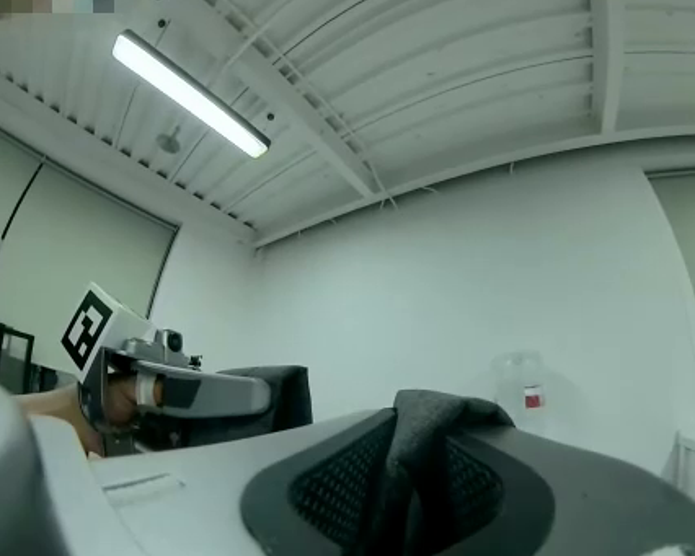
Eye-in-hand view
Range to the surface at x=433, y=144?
approximately 1740 mm
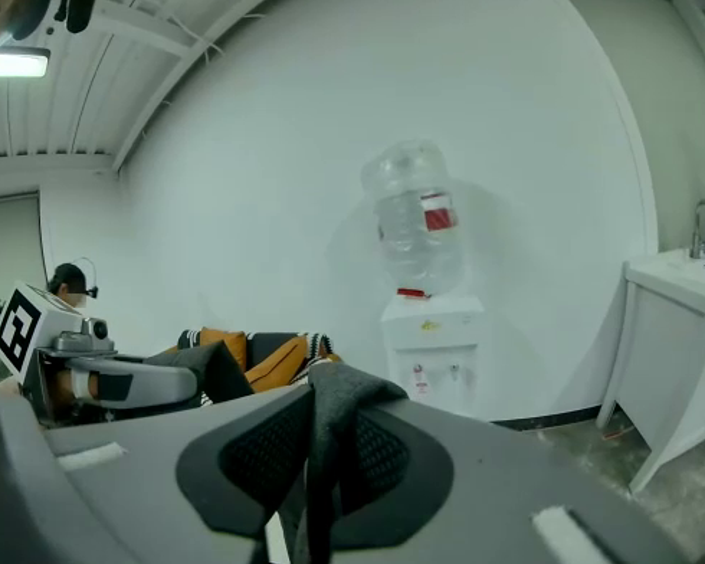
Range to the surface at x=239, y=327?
approximately 1376 mm
